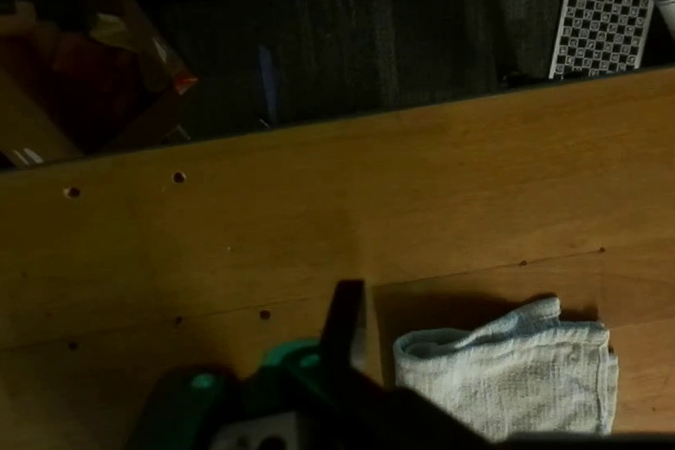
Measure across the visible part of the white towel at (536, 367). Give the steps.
Real size ≈ 19.6 cm
Opposite edges: (395, 376), (617, 363)
Apparent size = sqrt((617 - 395)^2 + (376 - 363)^2) = 222 px
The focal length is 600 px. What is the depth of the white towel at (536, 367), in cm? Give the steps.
Depth = focal length * real size / apparent size = 600 * 19.6 / 222 = 53.0 cm
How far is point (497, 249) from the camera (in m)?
0.495
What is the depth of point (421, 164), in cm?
46.6
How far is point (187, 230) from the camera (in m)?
0.468
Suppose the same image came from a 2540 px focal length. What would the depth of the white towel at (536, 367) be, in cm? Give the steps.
Depth = focal length * real size / apparent size = 2540 * 19.6 / 222 = 224.3 cm
